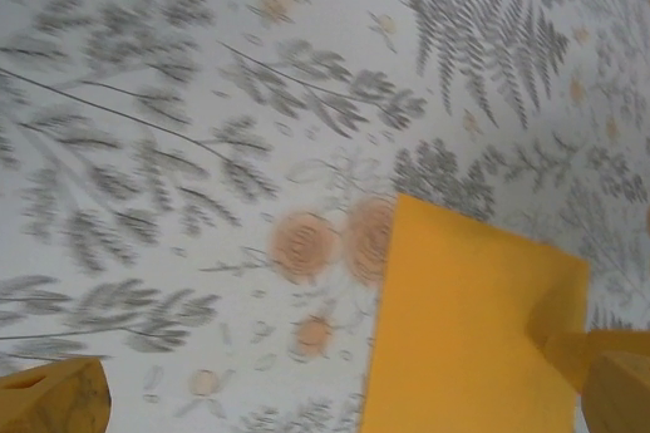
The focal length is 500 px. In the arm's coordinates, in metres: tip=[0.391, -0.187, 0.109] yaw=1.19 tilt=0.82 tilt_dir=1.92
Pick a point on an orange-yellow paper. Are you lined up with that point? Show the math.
Orange-yellow paper: at (469, 414)
Where the gripper would land, going straight down: (169, 314)
Error right in the picture: about 0.164 m
Error up in the picture: about -0.074 m
Picture right, in the arm's axes = (cos(yaw), sin(yaw)) = (cos(1.19), sin(1.19)) = (0.372, 0.928)
Picture up, in the arm's axes = (-sin(yaw), cos(yaw)) = (-0.928, 0.372)
Move = error right * picture right + error up * picture up = 0.164 * (0.372, 0.928) + (-0.074) * (-0.928, 0.372) = (0.130, 0.125) m
Target = tip + move = (0.391, -0.187) + (0.130, 0.125) = (0.521, -0.062) m
Length of the move = sqrt(0.130^2 + 0.125^2) = 0.180 m
Lined up (within 0.02 m)? 0.180 >= 0.02, so no
